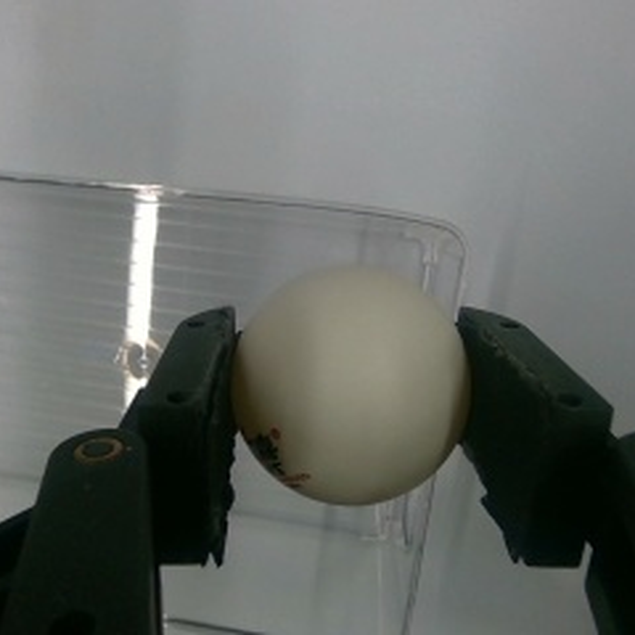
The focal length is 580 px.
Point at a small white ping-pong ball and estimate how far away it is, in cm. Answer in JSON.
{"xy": [347, 390], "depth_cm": 7.4}
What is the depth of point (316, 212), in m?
0.261
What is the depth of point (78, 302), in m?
0.281
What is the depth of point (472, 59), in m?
0.242
